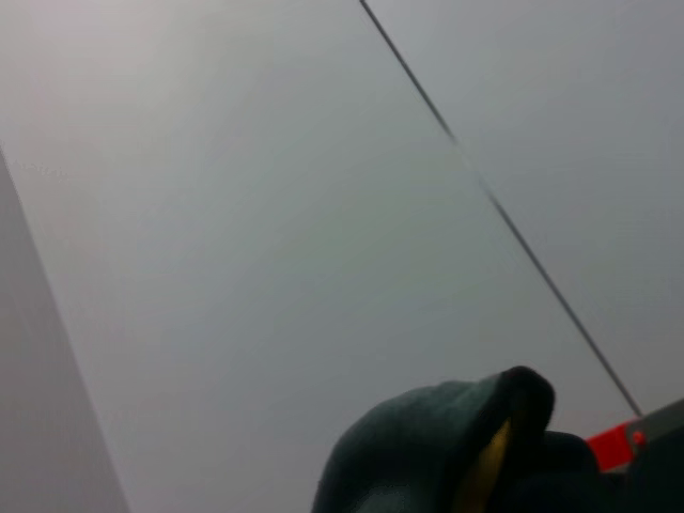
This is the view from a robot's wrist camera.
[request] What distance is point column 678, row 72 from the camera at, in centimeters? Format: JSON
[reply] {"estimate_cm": 59.7}
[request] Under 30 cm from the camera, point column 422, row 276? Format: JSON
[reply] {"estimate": false}
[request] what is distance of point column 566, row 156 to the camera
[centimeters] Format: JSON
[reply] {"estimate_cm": 60.5}
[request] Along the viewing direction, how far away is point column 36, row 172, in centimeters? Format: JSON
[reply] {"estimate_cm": 82.4}
